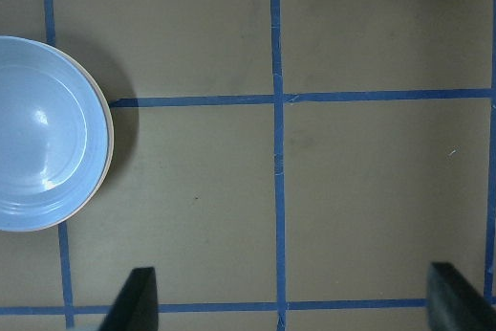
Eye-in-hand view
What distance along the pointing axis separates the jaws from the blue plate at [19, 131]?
The forward distance from the fingertips along the tool axis to the blue plate at [19, 131] is 33.0 centimetres.
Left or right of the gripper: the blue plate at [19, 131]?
With respect to the fingers, the blue plate at [19, 131] is located on the left.
